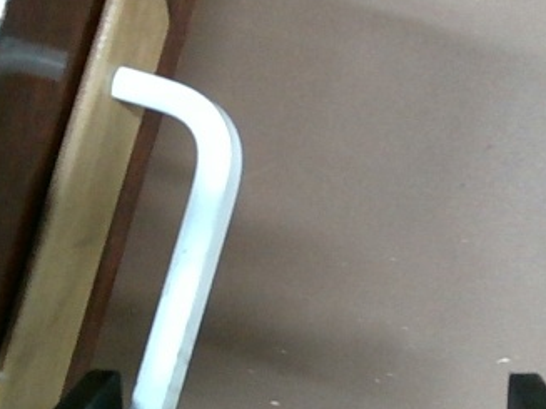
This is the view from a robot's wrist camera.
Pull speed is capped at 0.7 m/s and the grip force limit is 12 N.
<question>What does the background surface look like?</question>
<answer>It is a plain, brownish-grey surface with a few pale specks.</answer>
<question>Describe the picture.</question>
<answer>A bent white handle is attached to a light and dark wooden edge, with a dull brownish surface beside it and black gripper tips at the bottom.</answer>
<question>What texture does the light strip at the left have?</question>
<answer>Wood grain</answer>
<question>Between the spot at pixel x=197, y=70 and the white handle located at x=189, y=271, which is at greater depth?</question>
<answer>the spot at pixel x=197, y=70</answer>
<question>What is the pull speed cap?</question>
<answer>0.7 m/s</answer>
